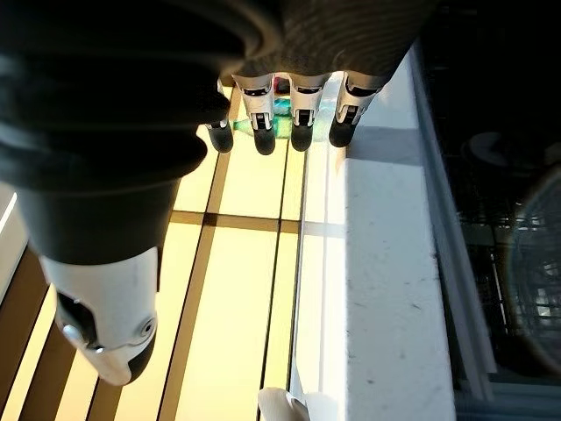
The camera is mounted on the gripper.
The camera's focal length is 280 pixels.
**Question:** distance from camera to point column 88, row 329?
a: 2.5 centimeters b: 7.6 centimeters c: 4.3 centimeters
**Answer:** b

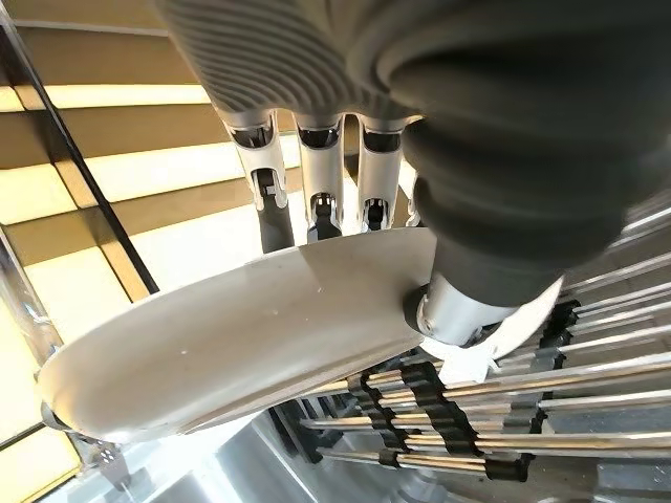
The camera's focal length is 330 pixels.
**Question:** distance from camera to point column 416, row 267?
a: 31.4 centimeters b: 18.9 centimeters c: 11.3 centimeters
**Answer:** c

